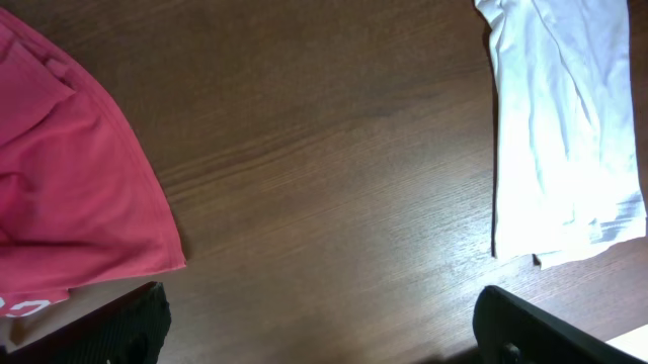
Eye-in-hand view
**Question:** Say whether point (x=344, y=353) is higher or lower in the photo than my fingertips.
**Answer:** lower

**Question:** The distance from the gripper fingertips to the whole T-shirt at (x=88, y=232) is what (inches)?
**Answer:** approximately 13.6 inches

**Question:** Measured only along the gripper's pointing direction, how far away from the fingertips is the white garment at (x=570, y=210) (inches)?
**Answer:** approximately 10.3 inches

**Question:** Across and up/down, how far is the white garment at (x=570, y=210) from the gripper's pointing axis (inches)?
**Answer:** right: 11.4 inches, down: 4.7 inches

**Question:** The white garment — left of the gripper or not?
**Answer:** no

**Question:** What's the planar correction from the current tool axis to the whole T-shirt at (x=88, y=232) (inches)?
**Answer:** left: 9.6 inches, down: 4.6 inches

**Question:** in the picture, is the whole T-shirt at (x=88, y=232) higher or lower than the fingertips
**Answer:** higher

